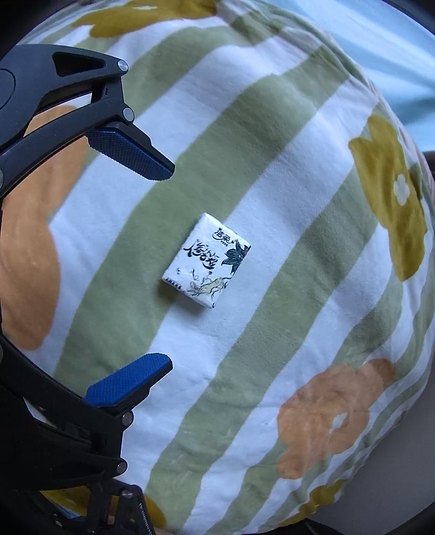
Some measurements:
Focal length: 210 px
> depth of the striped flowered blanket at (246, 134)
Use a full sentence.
The camera is separated from the striped flowered blanket at (246, 134) by 16.8 cm.
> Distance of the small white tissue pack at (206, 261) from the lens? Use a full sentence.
From the lens, the small white tissue pack at (206, 261) is about 15.7 cm away.
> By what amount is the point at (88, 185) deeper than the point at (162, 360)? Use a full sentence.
Along the depth axis, the point at (88, 185) lies beyond the point at (162, 360) by 4.0 cm.
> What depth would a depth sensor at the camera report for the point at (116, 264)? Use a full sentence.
The depth at the point at (116, 264) is 15.3 cm.
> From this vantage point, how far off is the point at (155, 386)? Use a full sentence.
The camera sees the point at (155, 386) at a depth of 16.1 cm.
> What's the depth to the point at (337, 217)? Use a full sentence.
The point at (337, 217) appears at a camera distance of 19.0 cm.
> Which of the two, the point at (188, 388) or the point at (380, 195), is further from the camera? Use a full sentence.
Of the point at (188, 388) and the point at (380, 195), the more remote from the camera is the point at (380, 195).
